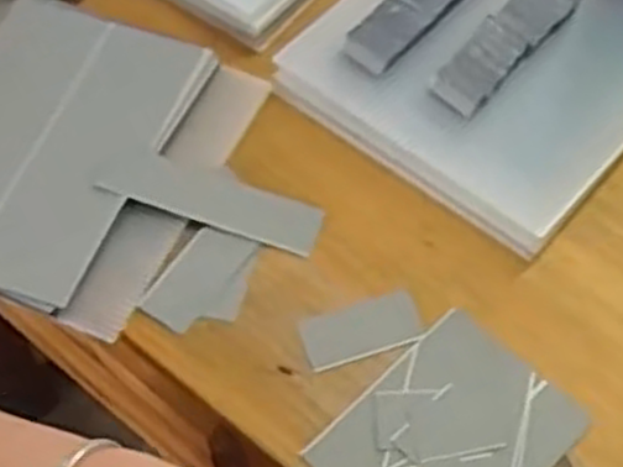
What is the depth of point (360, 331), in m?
0.428
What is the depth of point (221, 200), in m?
0.451
